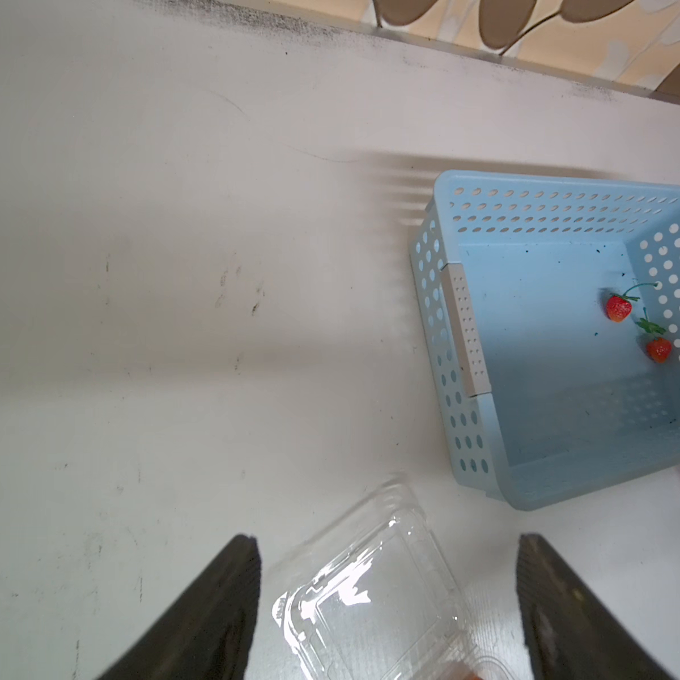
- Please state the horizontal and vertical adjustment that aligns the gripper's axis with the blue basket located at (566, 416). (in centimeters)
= right by 15.8 / down by 12.3
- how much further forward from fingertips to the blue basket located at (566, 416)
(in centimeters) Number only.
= 21.0
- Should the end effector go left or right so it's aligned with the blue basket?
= right
